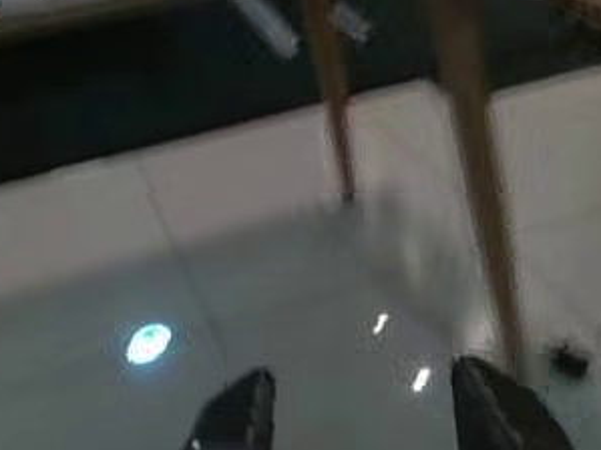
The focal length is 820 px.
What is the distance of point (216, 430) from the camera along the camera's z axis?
0.088m

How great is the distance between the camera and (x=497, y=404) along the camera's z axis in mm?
94

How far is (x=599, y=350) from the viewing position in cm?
121.8

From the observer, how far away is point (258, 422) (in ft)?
0.327

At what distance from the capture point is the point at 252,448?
0.088m
